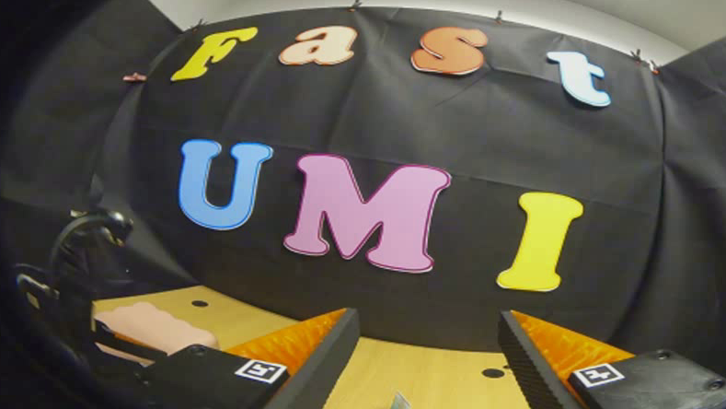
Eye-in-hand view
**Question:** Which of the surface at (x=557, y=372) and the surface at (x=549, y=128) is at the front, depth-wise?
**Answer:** the surface at (x=557, y=372)

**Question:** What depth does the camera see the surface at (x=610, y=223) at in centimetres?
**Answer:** 50.0 cm

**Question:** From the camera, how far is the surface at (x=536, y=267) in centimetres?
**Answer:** 55.0 cm

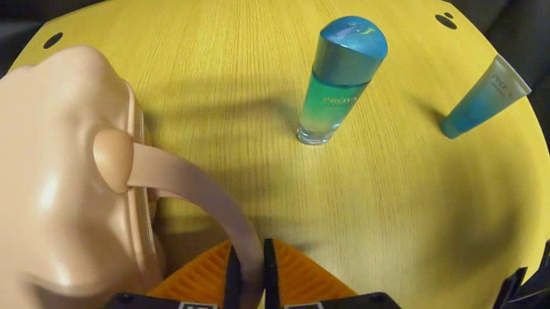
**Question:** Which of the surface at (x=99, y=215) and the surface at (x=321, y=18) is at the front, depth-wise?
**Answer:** the surface at (x=99, y=215)

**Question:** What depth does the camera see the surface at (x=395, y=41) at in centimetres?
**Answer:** 31.1 cm

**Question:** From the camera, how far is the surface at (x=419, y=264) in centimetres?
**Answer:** 19.3 cm

